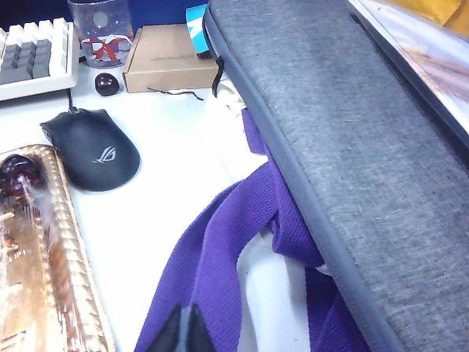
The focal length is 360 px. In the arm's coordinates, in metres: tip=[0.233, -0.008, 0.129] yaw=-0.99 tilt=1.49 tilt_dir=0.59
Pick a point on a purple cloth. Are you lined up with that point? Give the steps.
Purple cloth: pixel (215, 256)
Spot straight below the gripper: below the image
Error right in the image ≈ 0.000 m
Error up in the image ≈ 0.077 m
Image right, in the arm's axes = (cos(yaw), sin(yaw)) = (cos(-0.99), sin(-0.99)) = (0.549, -0.836)
Image up, in the arm's axes = (-sin(yaw), cos(yaw)) = (0.836, 0.549)
Move = error right × image right + error up × image up = 0.000 × (0.549, -0.836) + 0.077 × (0.836, 0.549) = (0.064, 0.042) m
Target = tip + move = (0.233, -0.008) + (0.064, 0.042) = (0.297, 0.034) m
Distance to move = √(0.064² + 0.042²) = 0.077 m
Lined up (within 0.02 m)? 0.077 ≥ 0.02, so no
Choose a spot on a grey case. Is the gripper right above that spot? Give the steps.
Grey case: pixel (343, 128)
Spot straight below the gripper: below the image
Error right in the image ≈ 0.078 m
Error up in the image ≈ 0.135 m
Image right, in the arm's axes = (cos(yaw), sin(yaw)) = (cos(-0.99), sin(-0.99)) = (0.549, -0.836)
Image up, in the arm's axes = (-sin(yaw), cos(yaw)) = (0.836, 0.549)
Move = error right × image right + error up × image up = 0.078 × (0.549, -0.836) + 0.135 × (0.836, 0.549) = (0.156, 0.009) m
Target = tip + move = (0.233, -0.008) + (0.156, 0.009) = (0.389, 0.001) m
Distance to move = √(0.156² + 0.009²) = 0.156 m
Lined up (within 0.02 m)? 0.156 ≥ 0.02, so no
